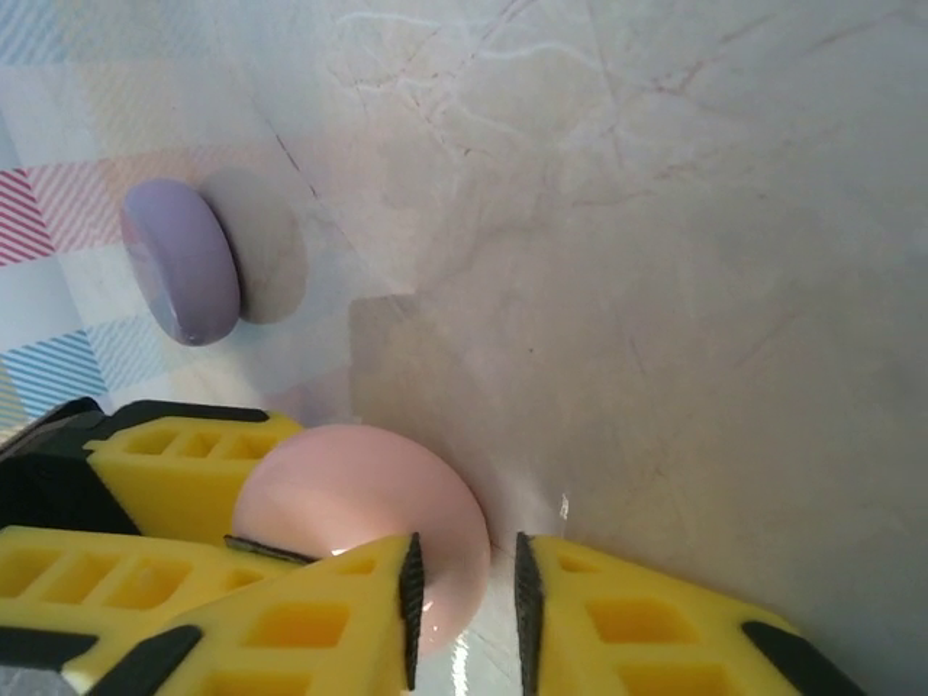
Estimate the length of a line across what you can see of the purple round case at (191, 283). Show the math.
Real size ≈ 4.7 cm
Edge pixels: (149, 181), (215, 342)
Size in the image = √((215 − 149)² + (342 − 181)²) = 174 px
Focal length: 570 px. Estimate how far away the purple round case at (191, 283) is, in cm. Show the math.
Distance = focal length × real size / size in the image = 570 × 4.7 / 174 = 15.4 cm
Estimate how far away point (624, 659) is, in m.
0.057
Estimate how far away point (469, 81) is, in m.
0.073
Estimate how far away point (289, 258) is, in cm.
13.5
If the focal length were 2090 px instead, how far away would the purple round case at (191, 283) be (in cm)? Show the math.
Distance = focal length × real size / size in the image = 2090 × 4.7 / 174 = 56.5 cm
